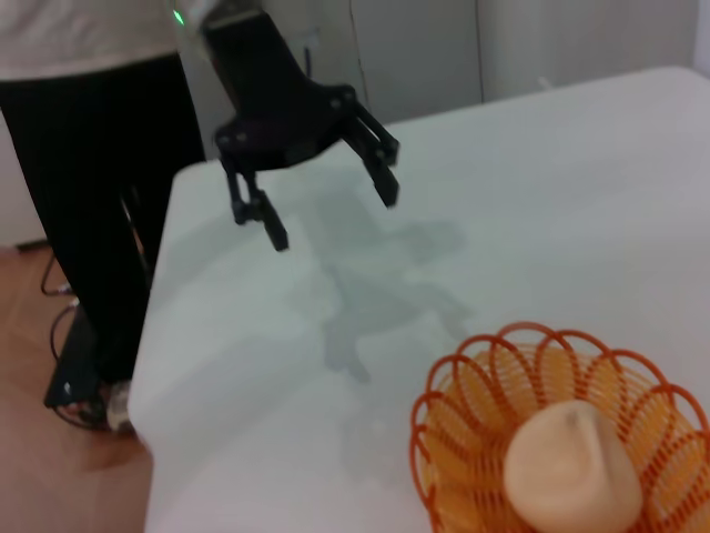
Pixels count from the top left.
What's the straight distance from the spot at x=499, y=170 over to the wooden floor at x=43, y=466? (Unit: centimeters) Round it. Don't use digits.
One hundred twenty-five centimetres.
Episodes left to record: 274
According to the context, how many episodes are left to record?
274 episodes
So is the spot at x=499, y=170 further from the camera than 50 centimetres, would you say? Write 1 for yes and 0 for no.
1
Is it the case that the spot at x=666, y=103 is closer to the camera than the spot at x=467, y=32? Write 1 for yes and 0 for no.
1
Looking at this photo, is the wooden floor at x=43, y=466 or the spot at x=661, y=183 farther from where the picture was taken?
The wooden floor at x=43, y=466.
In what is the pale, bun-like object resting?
In the orange woven basket
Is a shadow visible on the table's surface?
Yes, a shadow is visible on the table's surface.
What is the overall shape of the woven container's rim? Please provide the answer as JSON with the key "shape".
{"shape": "round"}
